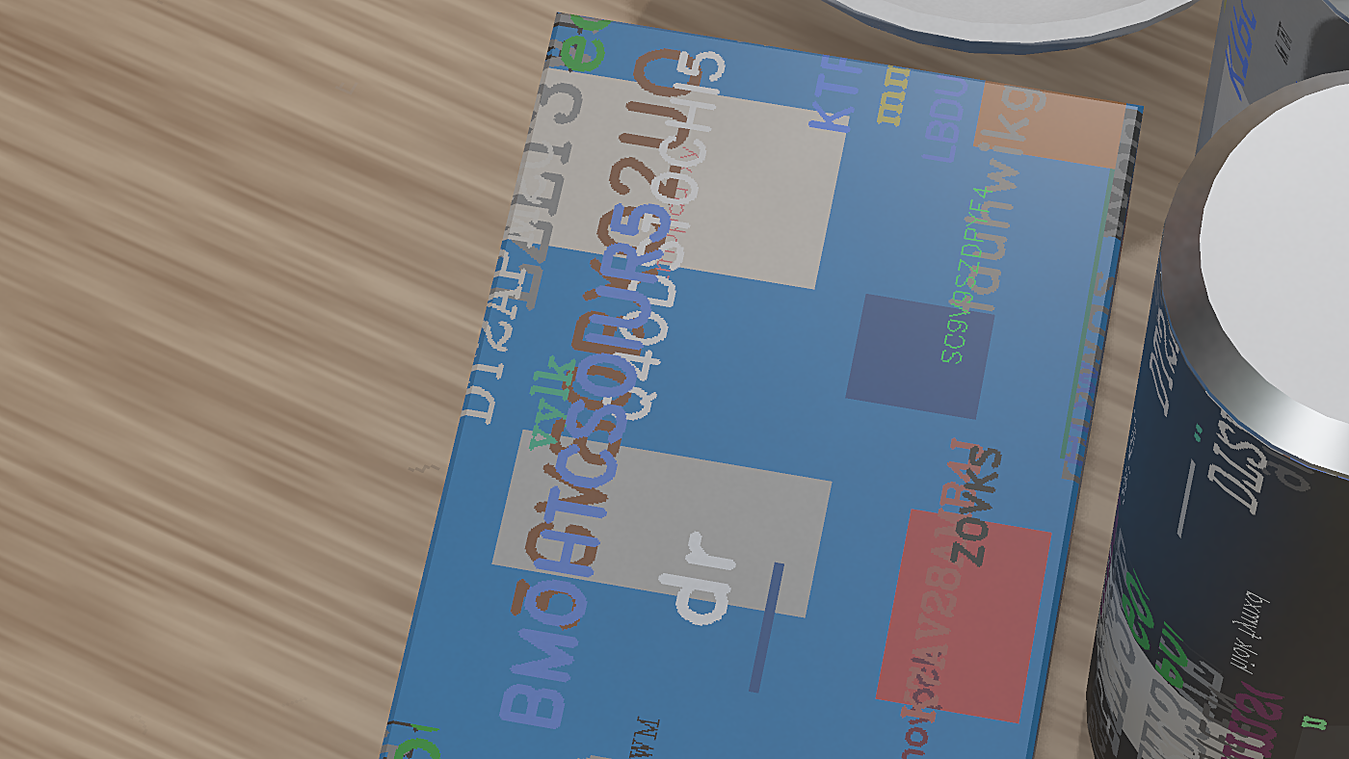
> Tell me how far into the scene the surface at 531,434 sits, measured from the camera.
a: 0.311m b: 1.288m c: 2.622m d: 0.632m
d
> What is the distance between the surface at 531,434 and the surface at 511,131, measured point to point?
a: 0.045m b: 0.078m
b
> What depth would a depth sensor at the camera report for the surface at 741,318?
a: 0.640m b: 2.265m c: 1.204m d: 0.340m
a
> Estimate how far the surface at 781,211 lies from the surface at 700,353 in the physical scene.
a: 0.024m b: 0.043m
a
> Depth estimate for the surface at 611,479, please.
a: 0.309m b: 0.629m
b
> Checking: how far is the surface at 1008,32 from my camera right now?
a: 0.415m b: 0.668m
b
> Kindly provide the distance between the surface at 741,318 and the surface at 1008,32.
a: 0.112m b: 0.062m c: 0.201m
b
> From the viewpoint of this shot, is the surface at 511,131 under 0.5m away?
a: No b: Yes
a
